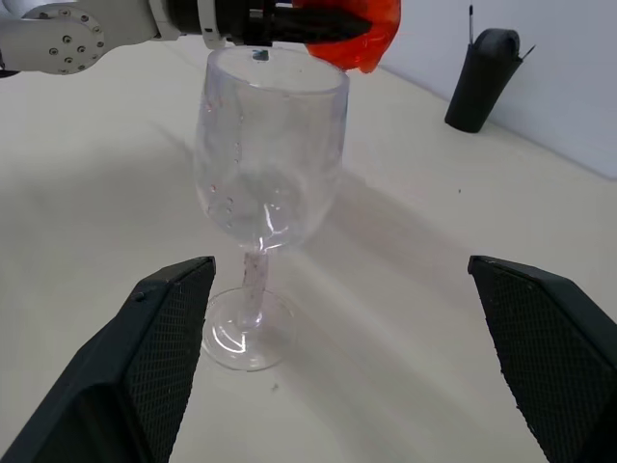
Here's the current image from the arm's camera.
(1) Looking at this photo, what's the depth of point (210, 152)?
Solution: Maybe 16.8 centimetres.
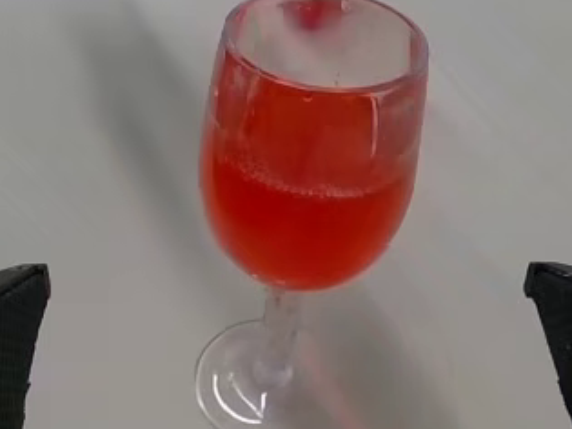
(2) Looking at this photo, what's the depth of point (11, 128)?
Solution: Maybe 42.7 centimetres.
